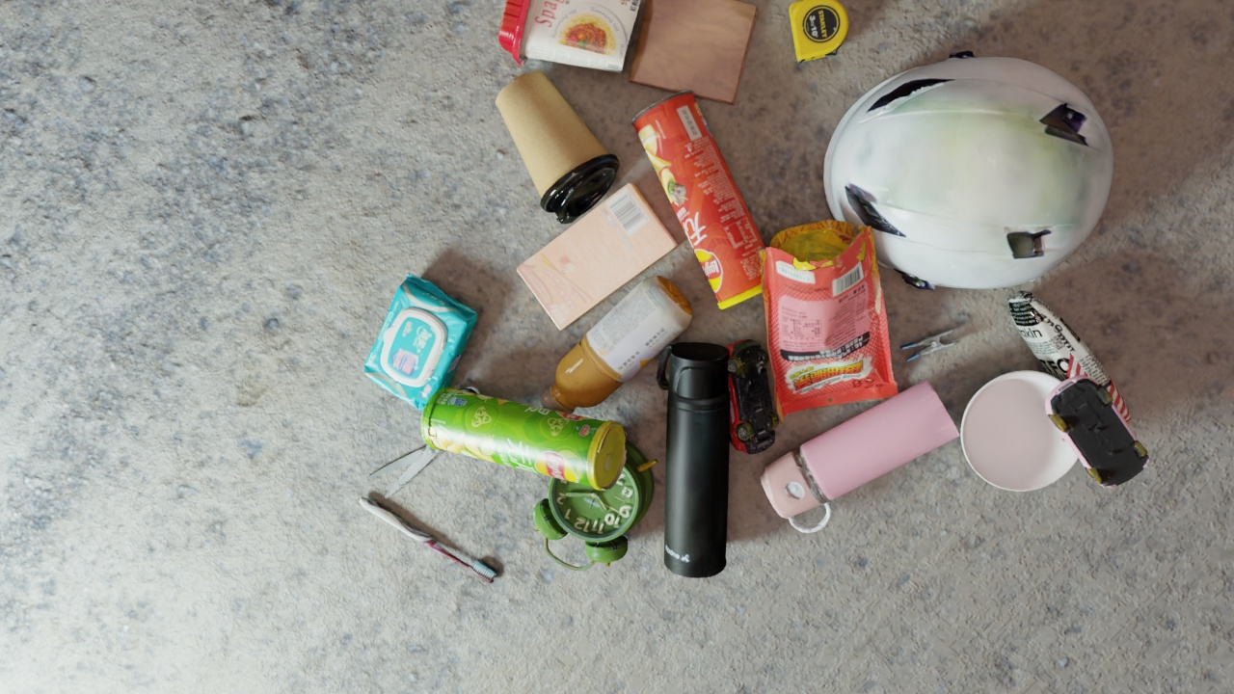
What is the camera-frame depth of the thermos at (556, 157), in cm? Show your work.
Edges: (501, 91), (597, 204)
Real size across the line of sight ≈ 15.3 cm
Size in the image = sqrt((597 - 501)^2 + (204 - 91)^2) = 148 px
Focal length ≈ 880 px
Distance = focal length * real size / size in the image = 880 * 15.3 / 148 = 91.0 cm
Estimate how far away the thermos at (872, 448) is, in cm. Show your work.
Edges: (774, 510), (943, 405)
Real size across the line of sight ≈ 20.6 cm
Size in the image = sqrt((943 - 774)^2 + (510 - 405)^2) = 199 px
Distance = focal length * real size / size in the image = 880 * 20.6 / 199 = 91.1 cm
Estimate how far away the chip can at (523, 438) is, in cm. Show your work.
Edges: (421, 417), (625, 461)
Real size across the line of sight ≈ 22.0 cm
Size in the image = sqrt((625 - 421)^2 + (461 - 417)^2) = 209 px
Distance = focal length * real size / size in the image = 880 * 22.0 / 209 = 92.6 cm
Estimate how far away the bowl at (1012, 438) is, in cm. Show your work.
Edges: (1019, 370), (1019, 491)
Real size across the line of sight ≈ 12.0 cm
Size in the image = 491 - 370 = 121 px
Distance = focal length * real size / size in the image = 880 * 12.0 / 121 = 87.3 cm
